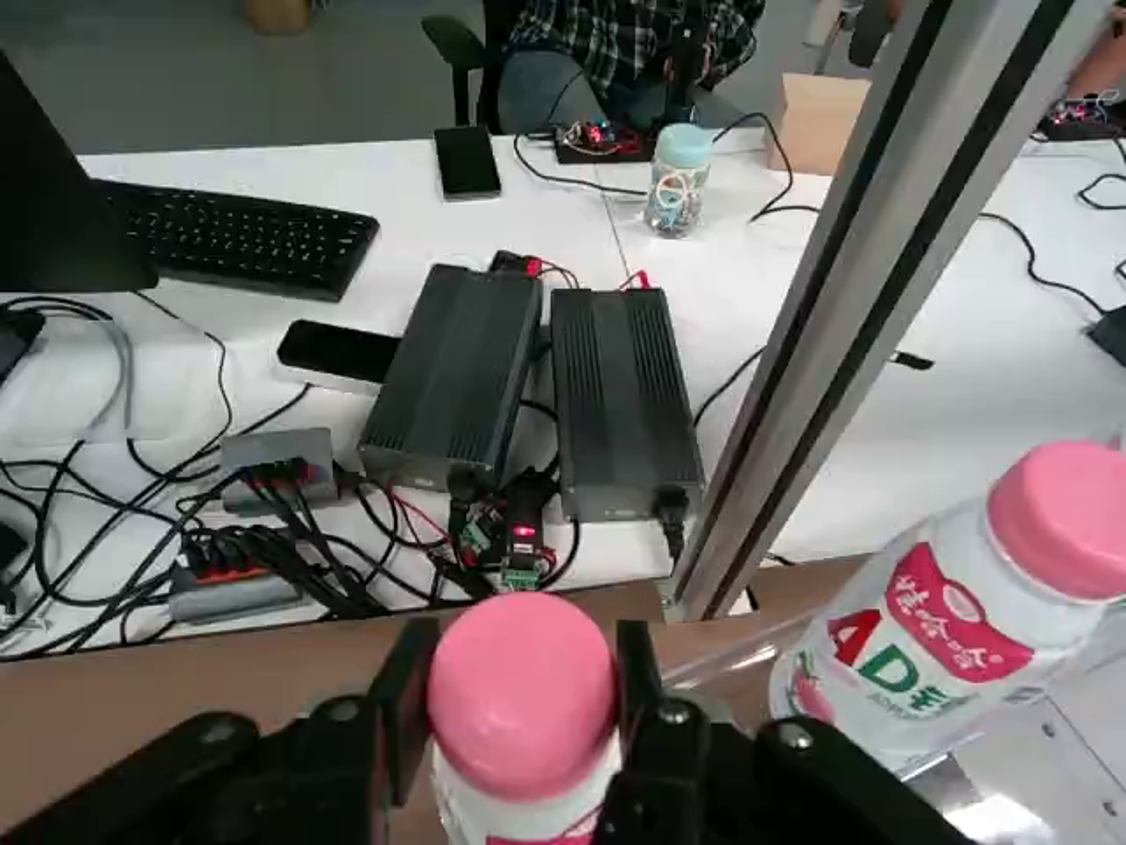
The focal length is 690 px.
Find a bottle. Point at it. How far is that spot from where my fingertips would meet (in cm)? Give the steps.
Where the fingertips would meet: at (529, 653), depth ≈ 15.6 cm
Bottle: at (956, 624), depth ≈ 20.2 cm
Forward = object depth - fingertip depth = 20.2 - 15.6 = 4.6 cm
Right of the fingertips ≈ 12.5 cm
Down from the fingertips ≈ 0.7 cm
Distance = √(forward² + right² + down²) = √(4.6² + 12.5² + 0.7²) = 13.3 cm
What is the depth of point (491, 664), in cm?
15.0
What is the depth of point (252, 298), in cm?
76.4
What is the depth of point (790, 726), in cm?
10.4
